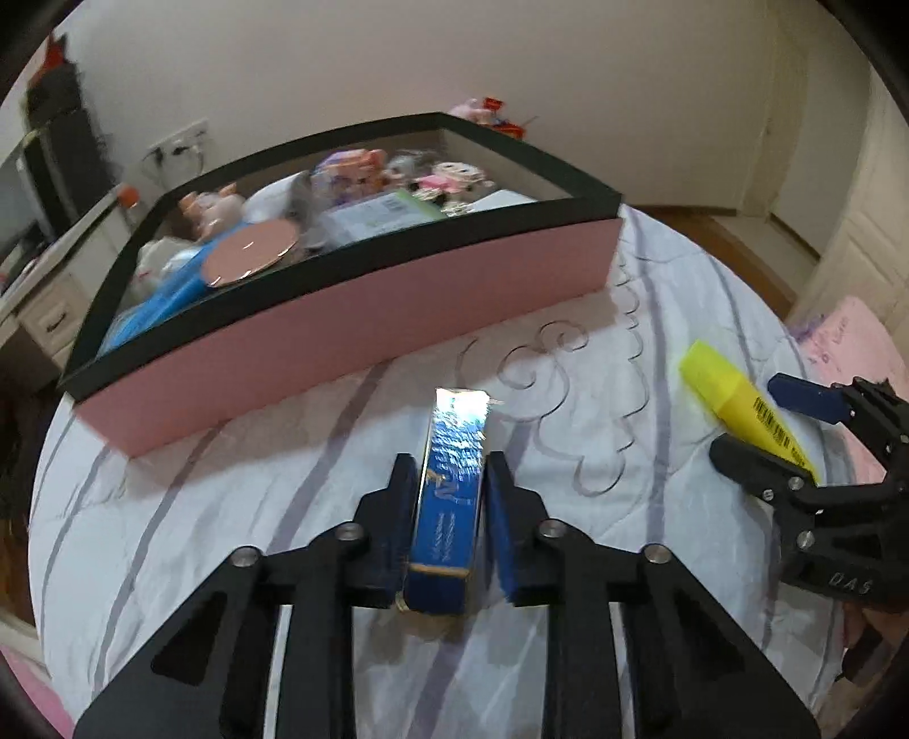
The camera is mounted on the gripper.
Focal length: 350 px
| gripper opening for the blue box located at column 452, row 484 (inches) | 0.7 |
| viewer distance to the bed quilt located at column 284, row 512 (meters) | 0.104 |
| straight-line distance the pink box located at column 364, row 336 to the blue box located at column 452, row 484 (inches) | 2.6 |
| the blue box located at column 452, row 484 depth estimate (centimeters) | 10.0 |
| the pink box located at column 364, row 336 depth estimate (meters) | 0.131 |
